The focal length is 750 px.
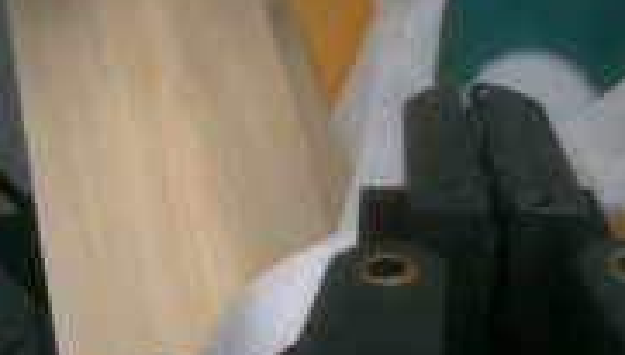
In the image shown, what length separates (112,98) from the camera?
1.165 ft

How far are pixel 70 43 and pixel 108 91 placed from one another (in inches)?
1.59

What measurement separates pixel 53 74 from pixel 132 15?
0.049m

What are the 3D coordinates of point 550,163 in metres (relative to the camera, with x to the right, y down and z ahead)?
(0.028, -0.002, 0.086)

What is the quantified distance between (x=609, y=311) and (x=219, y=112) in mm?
293

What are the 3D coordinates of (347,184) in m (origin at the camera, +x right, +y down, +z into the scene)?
(0.015, 0.002, 0.320)

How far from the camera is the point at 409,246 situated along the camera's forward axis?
2.92 inches

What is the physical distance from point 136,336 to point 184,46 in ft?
0.477

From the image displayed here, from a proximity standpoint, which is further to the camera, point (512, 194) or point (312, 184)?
point (312, 184)

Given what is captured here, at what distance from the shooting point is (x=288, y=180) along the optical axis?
0.324 m

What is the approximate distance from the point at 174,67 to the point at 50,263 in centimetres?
10.7

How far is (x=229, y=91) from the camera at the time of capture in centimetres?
35.3

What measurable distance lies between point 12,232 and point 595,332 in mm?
380

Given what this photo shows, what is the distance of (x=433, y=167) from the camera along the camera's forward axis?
0.086 metres

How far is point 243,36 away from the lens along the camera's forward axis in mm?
372

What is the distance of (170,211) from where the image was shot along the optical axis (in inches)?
12.52

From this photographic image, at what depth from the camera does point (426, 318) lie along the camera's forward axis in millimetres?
64

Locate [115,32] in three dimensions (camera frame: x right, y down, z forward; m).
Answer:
(-0.096, -0.073, 0.379)

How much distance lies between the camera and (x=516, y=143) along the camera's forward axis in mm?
90
